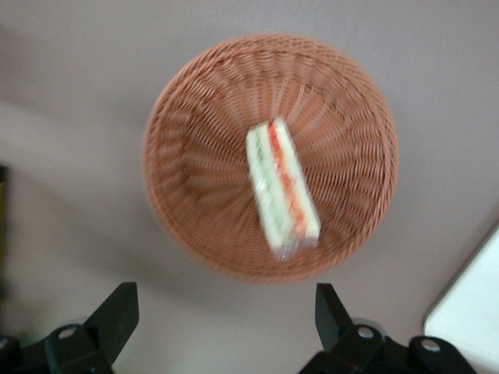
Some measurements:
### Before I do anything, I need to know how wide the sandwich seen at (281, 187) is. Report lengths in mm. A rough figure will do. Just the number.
54

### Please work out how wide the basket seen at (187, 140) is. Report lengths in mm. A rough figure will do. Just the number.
287

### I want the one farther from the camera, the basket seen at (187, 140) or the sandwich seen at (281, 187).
basket

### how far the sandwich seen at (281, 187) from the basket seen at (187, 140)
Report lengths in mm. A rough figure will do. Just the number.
151

